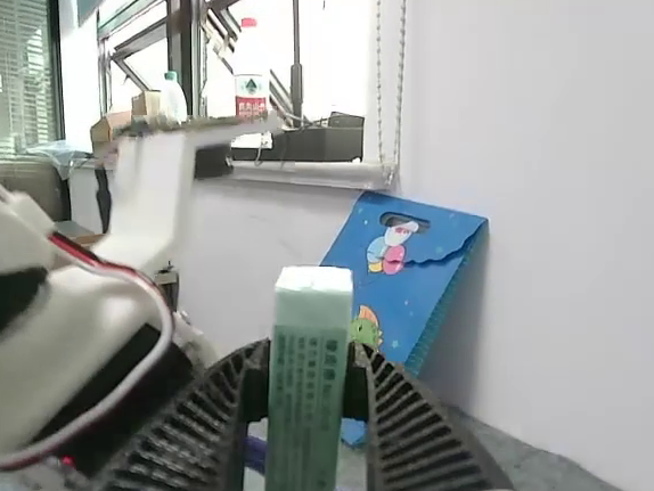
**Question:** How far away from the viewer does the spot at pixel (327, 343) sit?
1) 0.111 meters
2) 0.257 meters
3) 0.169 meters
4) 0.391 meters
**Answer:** 1) 0.111 meters

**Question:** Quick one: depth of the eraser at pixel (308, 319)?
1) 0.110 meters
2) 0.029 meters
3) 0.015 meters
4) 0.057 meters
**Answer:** 1) 0.110 meters

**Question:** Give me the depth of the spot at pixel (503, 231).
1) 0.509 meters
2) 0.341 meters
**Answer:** 1) 0.509 meters

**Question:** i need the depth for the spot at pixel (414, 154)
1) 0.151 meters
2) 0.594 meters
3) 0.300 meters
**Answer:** 2) 0.594 meters

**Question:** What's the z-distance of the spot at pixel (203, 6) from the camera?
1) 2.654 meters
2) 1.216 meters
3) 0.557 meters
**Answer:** 2) 1.216 meters

